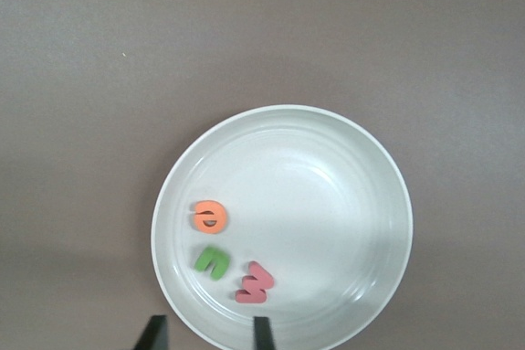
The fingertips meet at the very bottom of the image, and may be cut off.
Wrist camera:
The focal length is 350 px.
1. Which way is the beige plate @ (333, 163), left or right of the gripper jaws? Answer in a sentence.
Relative to the gripper, the beige plate @ (333, 163) is on the right.
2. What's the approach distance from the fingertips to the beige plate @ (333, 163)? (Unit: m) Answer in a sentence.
Only counting the approach direction, the beige plate @ (333, 163) is forward of the fingertip plane by 0.117 metres.
